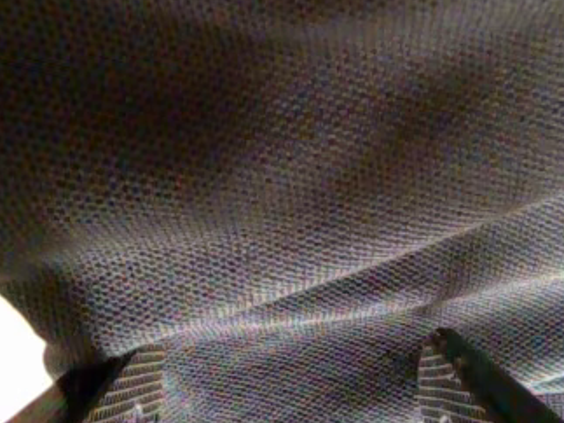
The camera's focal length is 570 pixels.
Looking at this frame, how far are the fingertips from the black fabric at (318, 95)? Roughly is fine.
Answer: The gap is 2 inches.
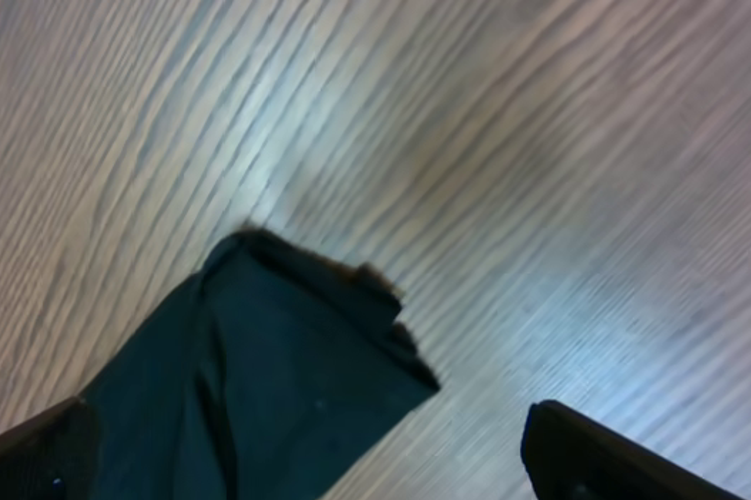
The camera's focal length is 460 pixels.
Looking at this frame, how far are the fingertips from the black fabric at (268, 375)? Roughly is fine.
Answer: The gap is 6 inches.
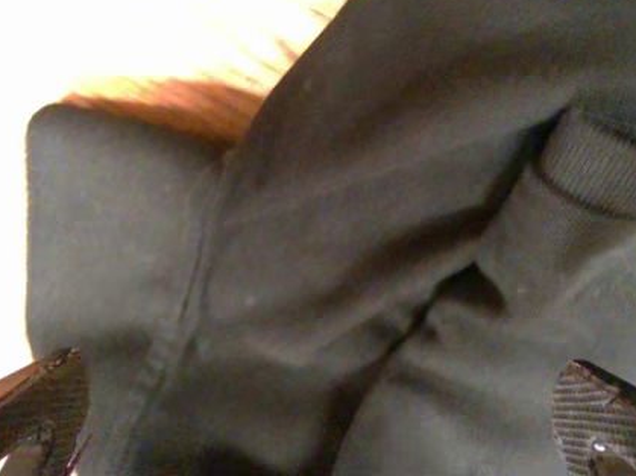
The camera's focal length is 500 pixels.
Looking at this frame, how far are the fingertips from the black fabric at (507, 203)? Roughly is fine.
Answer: The gap is 3 inches.
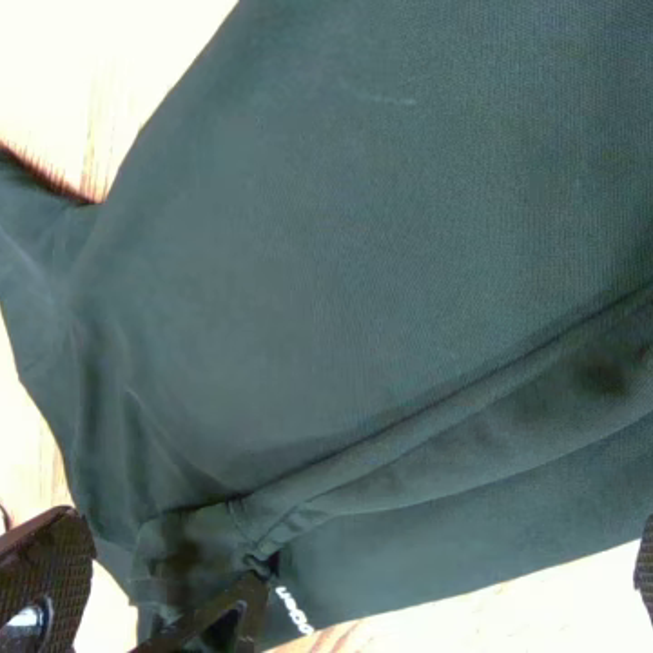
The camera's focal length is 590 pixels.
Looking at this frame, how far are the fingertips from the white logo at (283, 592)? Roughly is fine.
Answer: The gap is 11 inches.
